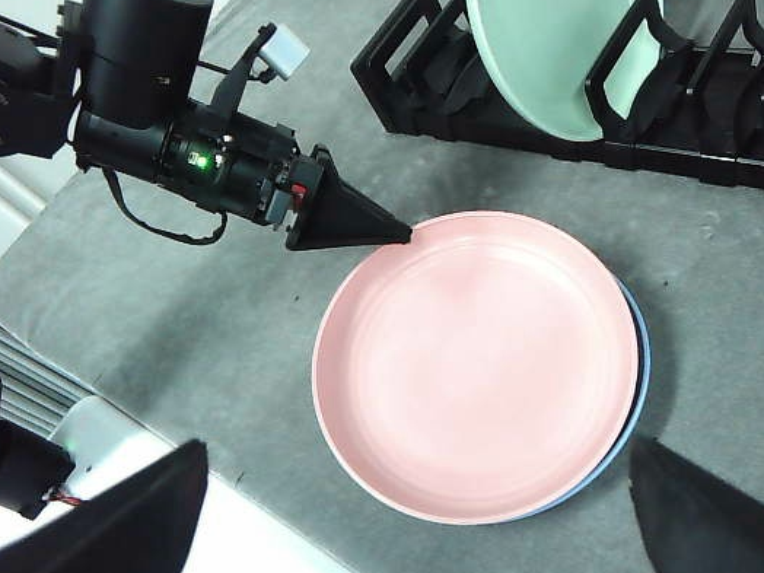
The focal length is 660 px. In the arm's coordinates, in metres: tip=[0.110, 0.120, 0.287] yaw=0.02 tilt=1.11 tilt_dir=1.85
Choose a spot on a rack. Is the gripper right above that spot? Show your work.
Rack: at (728, 145)
Spot straight below the gripper: below the image
Offset right in the image: about 0.111 m
Offset up in the image: about 0.303 m
Image right, in the arm's axes = (cos(yaw), sin(yaw)) = (cos(0.02), sin(0.02)) = (1.000, 0.020)
Image up, in the arm's axes = (-sin(yaw), cos(yaw)) = (-0.020, 1.000)
Move = offset right * image right + offset up * image up = 0.111 * (1.000, 0.020) + 0.303 * (-0.020, 1.000) = (0.105, 0.305) m
New position = tip + move = (0.110, 0.120) + (0.105, 0.305) = (0.215, 0.425) m
Length of the move = sqrt(0.105^2 + 0.305^2) = 0.323 m
Lined up (within 0.02 m)? 0.323 >= 0.02, so no
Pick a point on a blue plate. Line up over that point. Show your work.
Blue plate: at (643, 376)
Spot straight below the gripper: below the image
Offset right in the image: about 0.024 m
Offset up in the image: about 0.154 m
Image right, in the arm's axes = (cos(yaw), sin(yaw)) = (cos(0.02), sin(0.02)) = (1.000, 0.020)
Image up, in the arm's axes = (-sin(yaw), cos(yaw)) = (-0.020, 1.000)
Move = offset right * image right + offset up * image up = 0.024 * (1.000, 0.020) + 0.154 * (-0.020, 1.000) = (0.021, 0.154) m
New position = tip + move = (0.110, 0.120) + (0.021, 0.154) = (0.131, 0.274) m
Length of the move = sqrt(0.021^2 + 0.154^2) = 0.155 m
Already lined up (within 0.02 m)? 0.155 >= 0.02, so no
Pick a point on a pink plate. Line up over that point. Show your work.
Pink plate: at (473, 382)
Spot straight below the gripper: below the image
Offset right in the image: about -0.082 m
Offset up in the image: about 0.178 m
Image right, in the arm's axes = (cos(yaw), sin(yaw)) = (cos(0.02), sin(0.02)) = (1.000, 0.020)
Image up, in the arm's axes = (-sin(yaw), cos(yaw)) = (-0.020, 1.000)
Move = offset right * image right + offset up * image up = -0.082 * (1.000, 0.020) + 0.178 * (-0.020, 1.000) = (-0.086, 0.176) m
New position = tip + move = (0.110, 0.120) + (-0.086, 0.176) = (0.024, 0.296) m
Length of the move = sqrt((-0.086)^2 + 0.176^2) = 0.196 m
Already lined up (within 0.02 m)? 0.196 >= 0.02, so no
